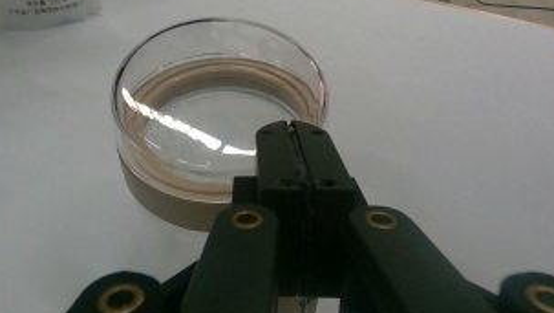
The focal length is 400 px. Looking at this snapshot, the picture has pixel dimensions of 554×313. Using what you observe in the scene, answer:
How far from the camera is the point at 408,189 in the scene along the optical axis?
0.253 m

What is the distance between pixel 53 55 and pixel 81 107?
8.7cm

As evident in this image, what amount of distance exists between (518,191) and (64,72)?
349 mm

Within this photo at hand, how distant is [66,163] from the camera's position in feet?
0.832

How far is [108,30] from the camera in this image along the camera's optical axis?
1.230ft

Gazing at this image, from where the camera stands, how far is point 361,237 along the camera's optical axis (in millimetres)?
70

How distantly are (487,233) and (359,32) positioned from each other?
0.231m

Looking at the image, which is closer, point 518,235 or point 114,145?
point 518,235

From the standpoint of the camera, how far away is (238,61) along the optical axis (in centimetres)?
17.2

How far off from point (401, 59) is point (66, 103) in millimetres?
284

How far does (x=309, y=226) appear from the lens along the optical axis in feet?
0.270

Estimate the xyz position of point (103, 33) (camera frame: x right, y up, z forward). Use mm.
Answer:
(-169, 119, 371)

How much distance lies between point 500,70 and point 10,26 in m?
0.456

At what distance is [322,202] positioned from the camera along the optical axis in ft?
0.266

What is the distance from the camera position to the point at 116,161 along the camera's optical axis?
25.7 centimetres

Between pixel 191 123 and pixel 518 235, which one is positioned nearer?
pixel 191 123

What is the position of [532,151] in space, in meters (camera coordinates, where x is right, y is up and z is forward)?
(0.175, 0.004, 0.282)

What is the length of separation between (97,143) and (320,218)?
229 millimetres

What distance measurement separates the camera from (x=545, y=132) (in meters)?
0.295

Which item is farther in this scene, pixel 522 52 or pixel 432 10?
pixel 432 10

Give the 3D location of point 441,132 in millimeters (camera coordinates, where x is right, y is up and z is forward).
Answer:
(117, 17, 291)

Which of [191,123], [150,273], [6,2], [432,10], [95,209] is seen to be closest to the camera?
[191,123]

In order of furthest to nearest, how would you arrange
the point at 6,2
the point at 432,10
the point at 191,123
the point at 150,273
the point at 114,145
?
1. the point at 432,10
2. the point at 6,2
3. the point at 114,145
4. the point at 150,273
5. the point at 191,123
